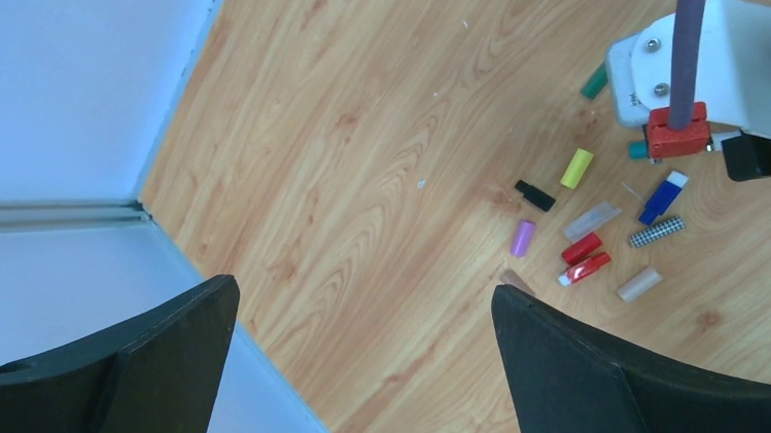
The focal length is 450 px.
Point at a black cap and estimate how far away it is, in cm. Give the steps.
Pixel: (534, 194)
Opposite edges: (515, 184), (551, 206)
Span in the image = sqrt((551 - 515)^2 + (206 - 184)^2) = 42 px
Actual span: about 3.4 cm
Depth = focal length * actual span / span in the image = 450 * 3.4 / 42 = 36.4 cm
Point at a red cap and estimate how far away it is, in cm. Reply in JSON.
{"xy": [582, 247], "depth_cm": 34.8}
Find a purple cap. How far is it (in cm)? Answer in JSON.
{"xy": [523, 238], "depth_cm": 37.0}
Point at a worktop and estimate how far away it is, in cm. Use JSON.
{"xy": [331, 135], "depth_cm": 47.1}
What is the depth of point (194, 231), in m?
0.596
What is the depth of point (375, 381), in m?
0.465
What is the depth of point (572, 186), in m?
0.350
